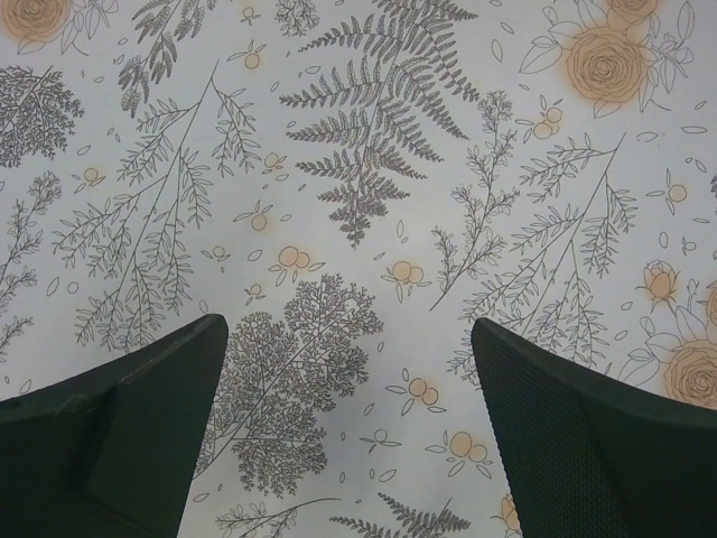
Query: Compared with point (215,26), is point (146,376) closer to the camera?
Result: Yes
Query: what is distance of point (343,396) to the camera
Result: 0.229 m
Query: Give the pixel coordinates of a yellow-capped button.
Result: No yellow-capped button in this image
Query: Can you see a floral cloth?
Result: Yes
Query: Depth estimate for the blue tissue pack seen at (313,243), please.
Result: Blue tissue pack not found
